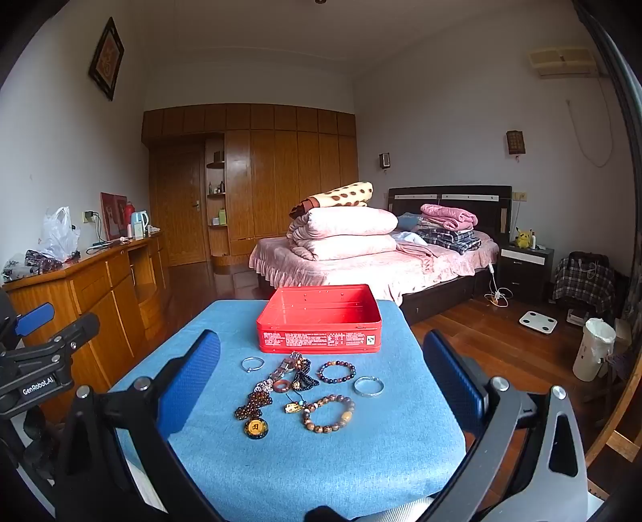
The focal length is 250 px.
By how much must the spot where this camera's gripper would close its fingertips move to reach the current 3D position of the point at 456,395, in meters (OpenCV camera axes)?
(0.049, 0.012, -0.057)

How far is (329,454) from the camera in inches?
9.31

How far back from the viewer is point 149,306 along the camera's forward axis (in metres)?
1.447

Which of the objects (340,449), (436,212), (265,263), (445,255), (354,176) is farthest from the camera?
(354,176)

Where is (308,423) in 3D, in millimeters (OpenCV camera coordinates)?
(-18, 217, 285)

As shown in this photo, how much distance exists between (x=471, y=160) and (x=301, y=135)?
263.1 cm

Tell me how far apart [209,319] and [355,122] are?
441.9 centimetres

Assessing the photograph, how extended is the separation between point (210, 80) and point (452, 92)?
3.510m

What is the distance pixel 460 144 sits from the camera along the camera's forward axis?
2.298m

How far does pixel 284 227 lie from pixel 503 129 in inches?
130.97

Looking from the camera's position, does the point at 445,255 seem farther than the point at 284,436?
Yes

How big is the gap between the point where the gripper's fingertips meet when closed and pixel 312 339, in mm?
349

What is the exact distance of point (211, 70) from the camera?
108.42 inches

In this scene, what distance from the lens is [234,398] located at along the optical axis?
1.110 ft

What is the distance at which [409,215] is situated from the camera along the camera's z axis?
292.7cm

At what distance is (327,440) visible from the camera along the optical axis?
25.9cm

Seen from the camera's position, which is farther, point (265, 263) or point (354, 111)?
point (354, 111)

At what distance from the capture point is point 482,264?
1.828 m

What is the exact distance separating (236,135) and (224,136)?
0.615 ft

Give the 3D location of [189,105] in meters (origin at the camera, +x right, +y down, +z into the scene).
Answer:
(-2.020, -2.415, 2.795)

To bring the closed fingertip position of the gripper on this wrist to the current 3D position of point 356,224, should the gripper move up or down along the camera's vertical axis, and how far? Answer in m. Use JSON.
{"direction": "up", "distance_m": 0.278}

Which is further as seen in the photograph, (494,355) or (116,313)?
(494,355)

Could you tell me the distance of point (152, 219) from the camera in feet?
11.074

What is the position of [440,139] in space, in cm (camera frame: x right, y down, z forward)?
(147.1, -153.5, 253.5)

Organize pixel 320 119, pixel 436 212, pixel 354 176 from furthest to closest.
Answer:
1. pixel 354 176
2. pixel 320 119
3. pixel 436 212

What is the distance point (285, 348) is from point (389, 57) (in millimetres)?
4372

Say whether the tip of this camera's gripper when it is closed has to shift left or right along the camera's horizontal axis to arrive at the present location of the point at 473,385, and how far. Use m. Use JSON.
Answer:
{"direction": "right", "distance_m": 0.051}
